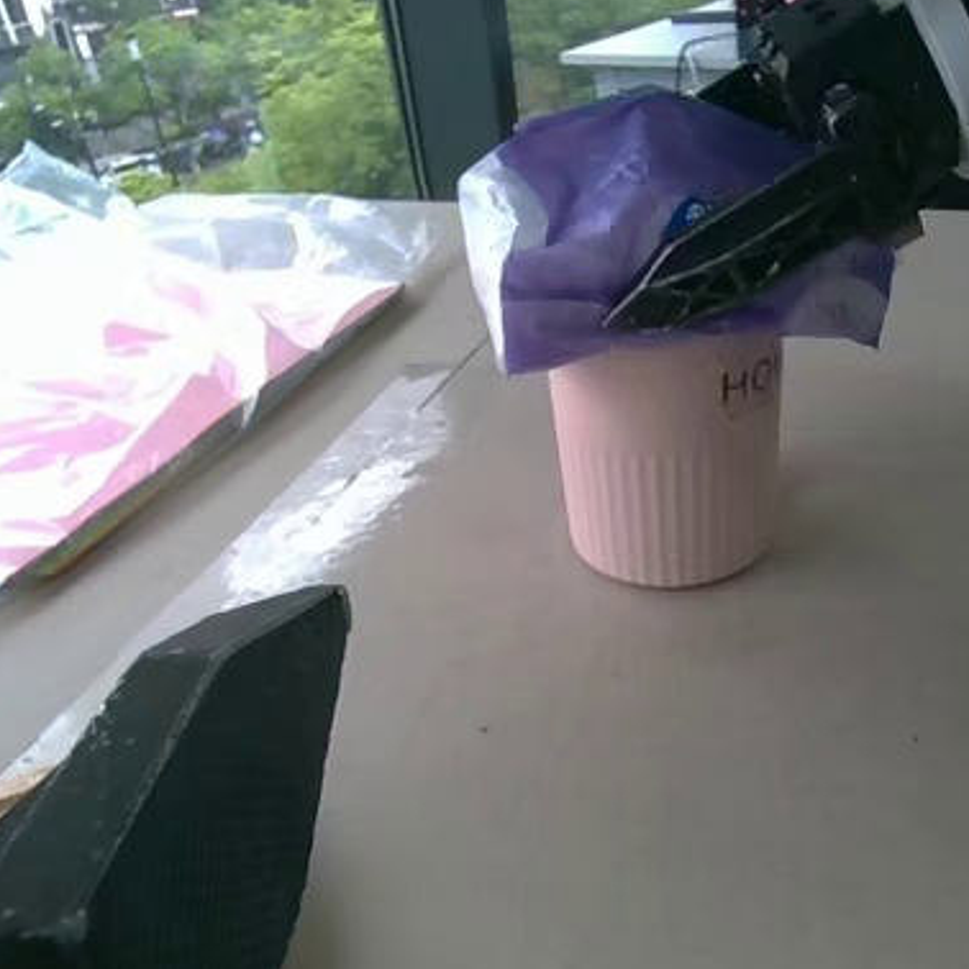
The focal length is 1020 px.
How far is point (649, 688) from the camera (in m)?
0.309
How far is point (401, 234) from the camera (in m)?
0.608
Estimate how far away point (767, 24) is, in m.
0.270
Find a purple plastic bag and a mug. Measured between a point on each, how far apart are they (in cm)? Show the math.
Purple plastic bag: pixel (665, 221), depth ~ 26.1 cm
Mug: pixel (670, 465), depth ~ 31.6 cm
Offset across the image ~ 5.8 cm
Depth offset = 31.6 - 26.1 = 5.5 cm
Distance = sqrt(offset across the image**2 + depth offset**2) = sqrt(5.8**2 + 5.5**2) = 8.0 cm
